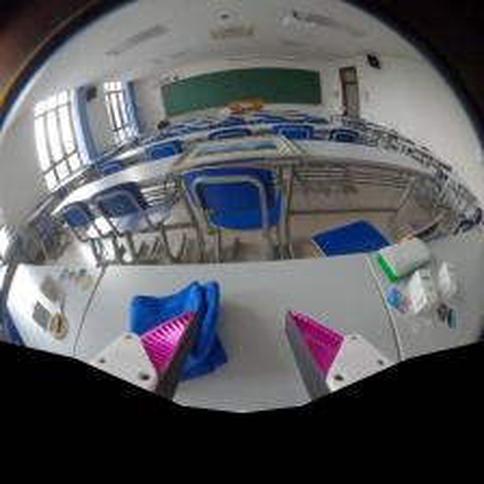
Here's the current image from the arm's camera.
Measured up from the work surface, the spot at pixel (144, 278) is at 0.0 in.
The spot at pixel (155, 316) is 1.3 in above the work surface.
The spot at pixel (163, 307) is 1.1 in above the work surface.
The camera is 10.6 in above the work surface.
